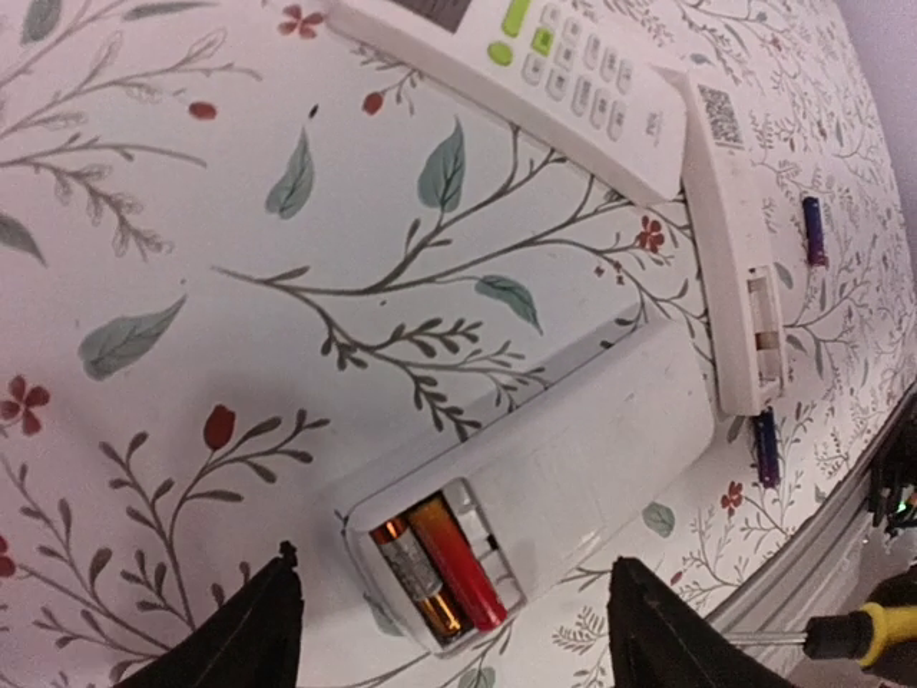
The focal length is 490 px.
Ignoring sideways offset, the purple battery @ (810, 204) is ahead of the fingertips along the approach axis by 192 mm.
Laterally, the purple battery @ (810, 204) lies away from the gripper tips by 220 mm right.
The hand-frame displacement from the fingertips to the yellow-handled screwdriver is 102 mm right, 25 mm down and 20 mm back.
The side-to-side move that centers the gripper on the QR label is 114 mm right.
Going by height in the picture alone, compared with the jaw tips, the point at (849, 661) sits lower.
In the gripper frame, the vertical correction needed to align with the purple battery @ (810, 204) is 58 mm up.
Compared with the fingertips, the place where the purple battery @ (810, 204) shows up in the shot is higher.
